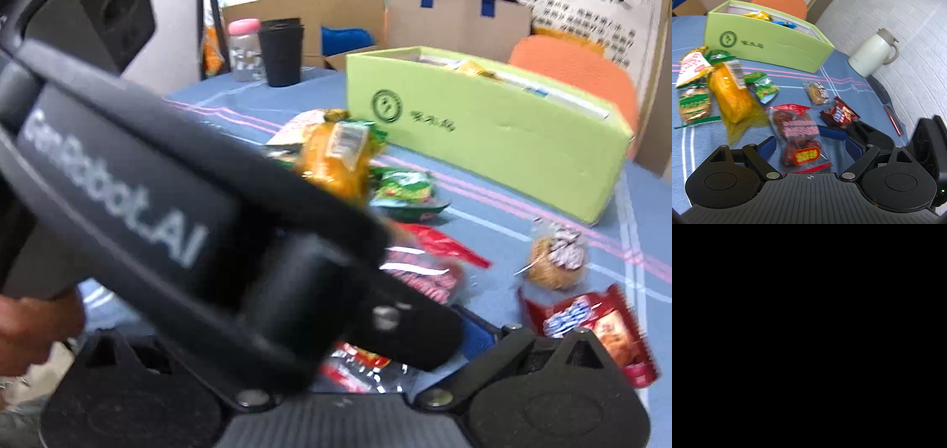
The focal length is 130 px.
Query: how far is it the box at (x=775, y=43) to the table at (x=844, y=69)
Answer in a sentence.
Result: My estimate is 33.9 centimeters.
Query: Estimate the camera's range to the point at (x=751, y=11). Tell me briefly.
Result: About 24.6 centimeters.
Query: Give me the range from the camera to the cake packet at (x=730, y=96). Tell me briefly.
Result: Looks like 12.5 centimeters.
Query: What distance separates the cake packet at (x=730, y=96) from the cream jug at (x=873, y=52)? Answer in a sentence.
Result: The distance is about 57.6 centimeters.
Query: Depth to the cream jug at (x=873, y=52), please. Tell me briefly.
Result: Around 49.5 centimeters.
Query: Let me check the distance from the point at (x=772, y=15) to the point at (x=751, y=11). Answer in a sentence.
Result: The distance is about 6.5 centimeters.
Query: camera to the box at (x=775, y=43) distance pls
Tell me briefly.
Result: Close to 22.3 centimeters.
